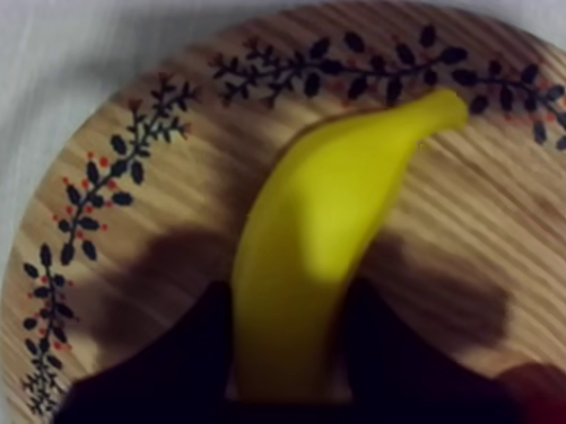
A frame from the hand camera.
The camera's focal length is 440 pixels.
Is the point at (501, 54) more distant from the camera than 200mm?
no

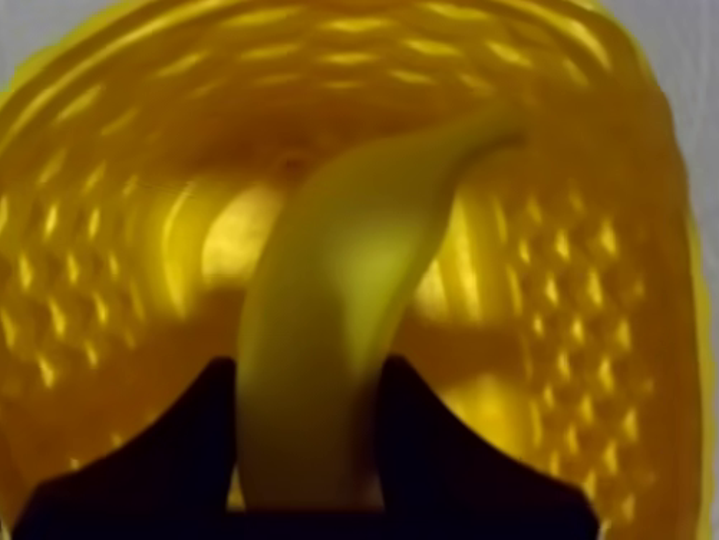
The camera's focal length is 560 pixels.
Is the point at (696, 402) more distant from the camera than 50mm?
yes

